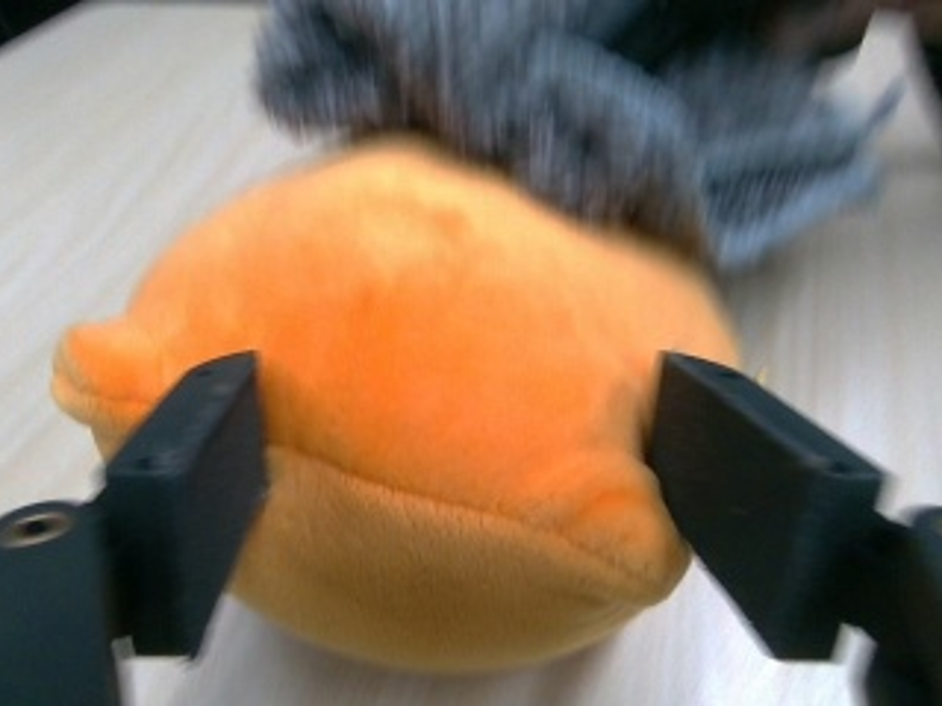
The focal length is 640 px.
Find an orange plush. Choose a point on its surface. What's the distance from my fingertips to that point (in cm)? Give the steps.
Where the fingertips would meet: at (454, 395), depth ≈ 11.4 cm
Orange plush: at (457, 325), depth ≈ 8.9 cm
Ahead = object depth - fingertip depth = 8.9 - 11.4 = -2.5 cm
Right of the fingertips ≈ -0.2 cm
Down from the fingertips ≈ -1.1 cm
Distance = √(ahead² + right² + down²) = √((-2.5)² + (-0.2)² + (-1.1)²) = 2.7 cm
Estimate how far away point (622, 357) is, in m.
0.097
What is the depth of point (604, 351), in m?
0.095
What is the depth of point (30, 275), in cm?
28.0
